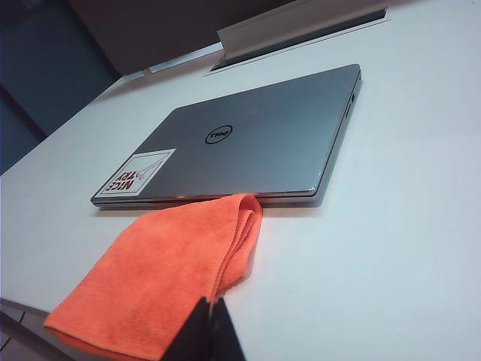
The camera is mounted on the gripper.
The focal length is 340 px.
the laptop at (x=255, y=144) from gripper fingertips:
11.6 in
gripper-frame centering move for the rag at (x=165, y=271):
left 2.4 in, then down 5.4 in
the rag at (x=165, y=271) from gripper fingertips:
8.2 in
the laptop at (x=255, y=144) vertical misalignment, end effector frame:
down 3.3 in
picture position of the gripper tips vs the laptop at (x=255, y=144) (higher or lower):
lower
